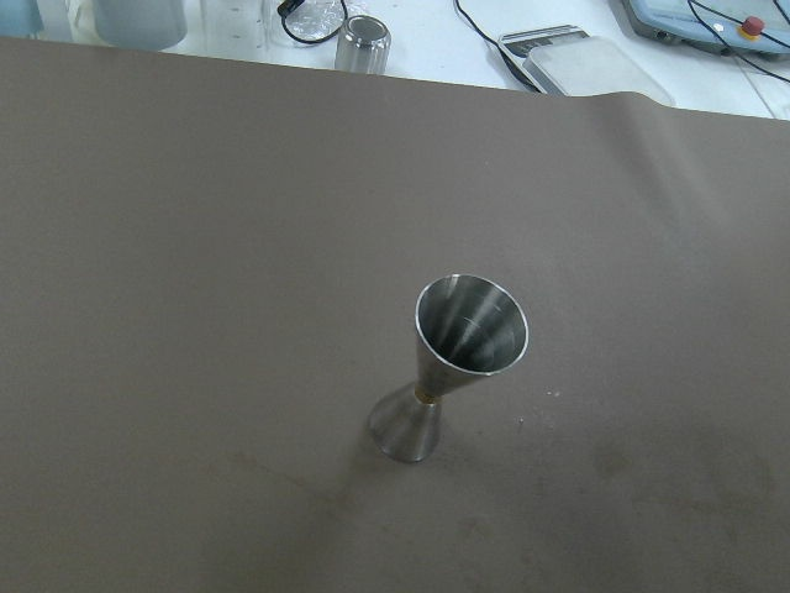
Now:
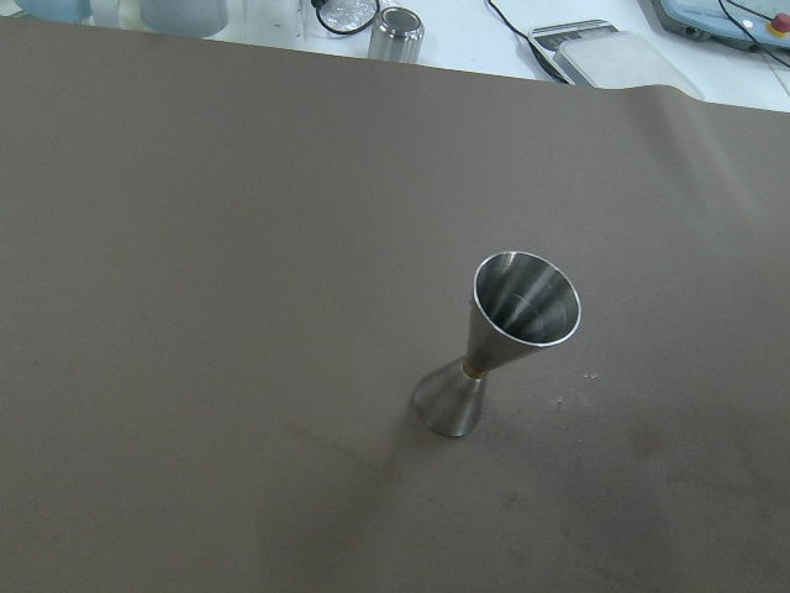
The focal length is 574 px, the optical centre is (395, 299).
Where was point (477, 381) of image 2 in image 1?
[430, 405]
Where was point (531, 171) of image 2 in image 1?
[495, 182]
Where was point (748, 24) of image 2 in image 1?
[719, 27]
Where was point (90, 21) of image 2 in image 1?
[41, 35]
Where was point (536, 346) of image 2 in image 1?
[482, 375]
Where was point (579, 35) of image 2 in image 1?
[549, 41]
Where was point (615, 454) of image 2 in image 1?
[578, 474]
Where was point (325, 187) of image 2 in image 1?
[281, 203]
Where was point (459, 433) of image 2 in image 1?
[417, 457]
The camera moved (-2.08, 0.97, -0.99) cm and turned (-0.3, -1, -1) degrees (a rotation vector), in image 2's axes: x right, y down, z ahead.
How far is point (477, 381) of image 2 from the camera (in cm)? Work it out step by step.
In image 1: (430, 405)
Lens distortion: small
Without the rotation = (430, 405) rotated by (0.3, 1, 1) degrees = (438, 403)
Shift in x = 438 - 477 = -39 px
Pixels from centre = 438 - 395 = 43 px
Depth = (focal length · move right - pixels from centre · move ahead) / shift = (574 · (-2.08) - 43 · (-0.99)) / (-39) = (-1193.92 - (-42.57)) / (-39) = -1151.35 / (-39) = 29.5 cm
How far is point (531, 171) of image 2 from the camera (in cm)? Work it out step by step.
In image 1: (495, 182)
Lens distortion: small
Without the rotation = (495, 182) rotated by (0.3, 1, 1) degrees = (508, 180)
Shift in x = 508 - 531 = -23 px
Pixels from centre = 508 - 395 = 113 px
Depth = (focal length · move right - pixels from centre · move ahead) / shift = (574 · (-2.08) - 113 · (-0.99)) / (-23) = (-1193.92 - (-111.87)) / (-23) = -1082.05 / (-23) = 47.0 cm
